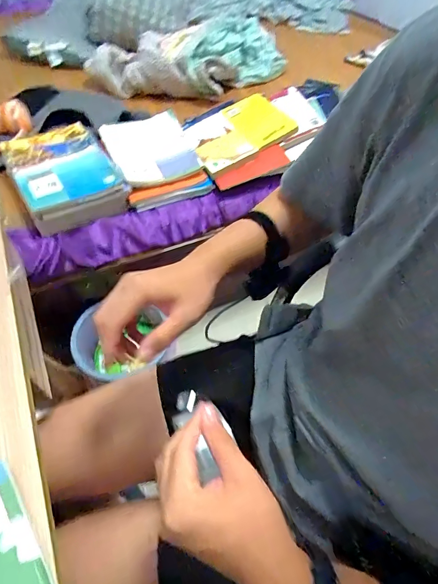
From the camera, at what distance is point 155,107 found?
1.31m

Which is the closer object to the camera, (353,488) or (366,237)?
(366,237)

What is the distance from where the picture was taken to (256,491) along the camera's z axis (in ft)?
0.86

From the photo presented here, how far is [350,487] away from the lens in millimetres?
344

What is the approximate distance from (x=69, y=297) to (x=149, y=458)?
1.875ft

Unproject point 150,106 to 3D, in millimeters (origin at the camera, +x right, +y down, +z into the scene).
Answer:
(-256, -693, 1294)

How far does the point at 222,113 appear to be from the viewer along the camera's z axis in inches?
41.20

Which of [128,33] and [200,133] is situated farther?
[128,33]

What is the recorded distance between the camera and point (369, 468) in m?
0.33

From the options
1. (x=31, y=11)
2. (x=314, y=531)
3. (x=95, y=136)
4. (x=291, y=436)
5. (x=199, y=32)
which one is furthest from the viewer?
(x=31, y=11)

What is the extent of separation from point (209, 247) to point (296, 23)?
1.85m

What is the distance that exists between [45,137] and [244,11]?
4.268 ft

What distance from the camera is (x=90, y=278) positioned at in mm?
884

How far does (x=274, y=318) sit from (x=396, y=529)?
1.044 ft

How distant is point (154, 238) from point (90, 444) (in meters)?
0.57

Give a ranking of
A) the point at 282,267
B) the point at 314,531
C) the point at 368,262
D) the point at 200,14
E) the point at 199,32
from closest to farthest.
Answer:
the point at 368,262 → the point at 314,531 → the point at 282,267 → the point at 199,32 → the point at 200,14

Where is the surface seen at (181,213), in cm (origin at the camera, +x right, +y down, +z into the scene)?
(-9.9, -20.8, 92.3)

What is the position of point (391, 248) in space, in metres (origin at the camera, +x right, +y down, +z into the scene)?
(0.136, -0.035, 0.274)

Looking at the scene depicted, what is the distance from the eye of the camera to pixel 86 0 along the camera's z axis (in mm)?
1305

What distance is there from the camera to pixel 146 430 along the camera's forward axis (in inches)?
18.25

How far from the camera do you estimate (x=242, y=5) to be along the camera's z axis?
165.9 cm

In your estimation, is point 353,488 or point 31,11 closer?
point 353,488

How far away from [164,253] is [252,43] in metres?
1.02
